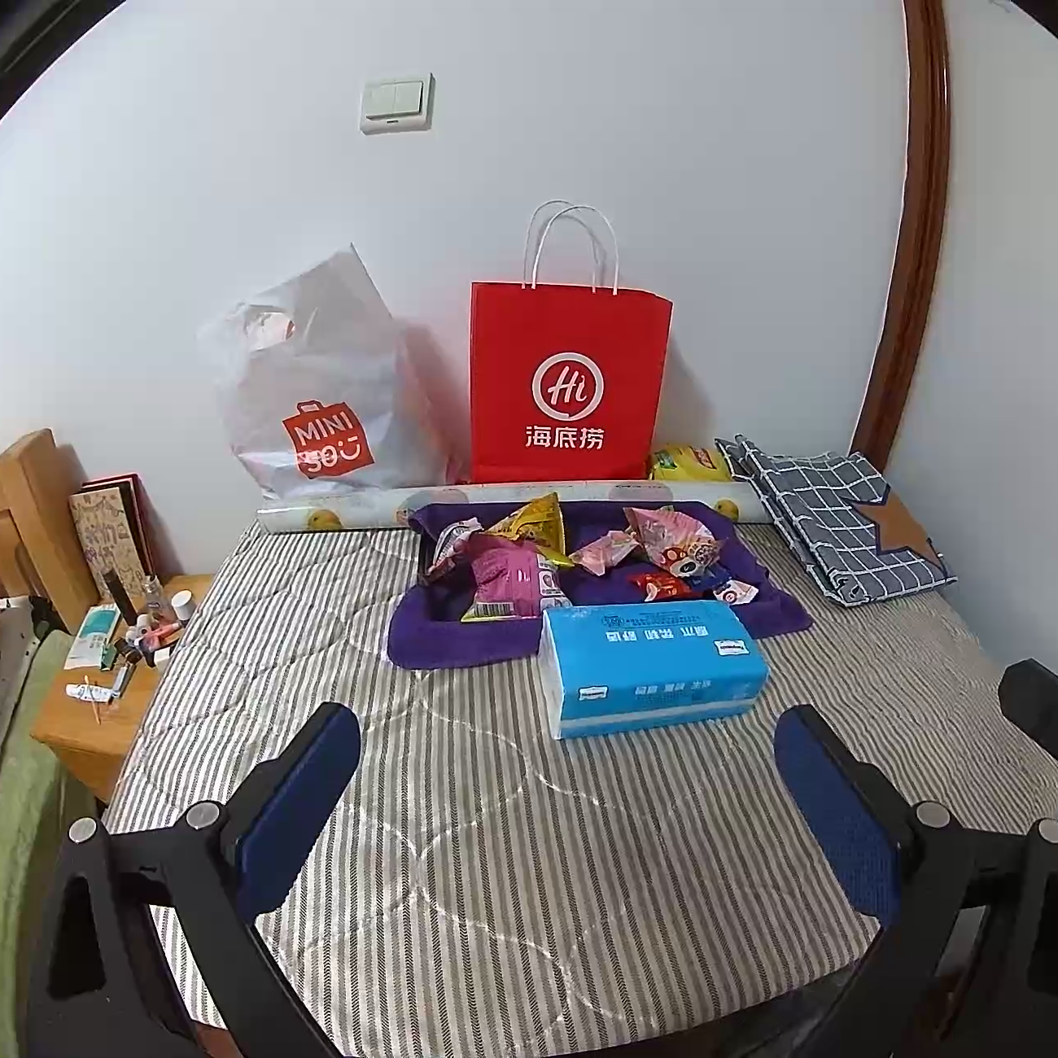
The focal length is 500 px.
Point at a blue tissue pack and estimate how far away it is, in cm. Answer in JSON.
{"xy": [627, 666], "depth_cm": 32.7}
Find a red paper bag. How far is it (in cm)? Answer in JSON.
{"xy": [568, 365], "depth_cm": 54.6}
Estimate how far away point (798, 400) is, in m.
0.73
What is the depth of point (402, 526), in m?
0.55
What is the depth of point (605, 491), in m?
0.59
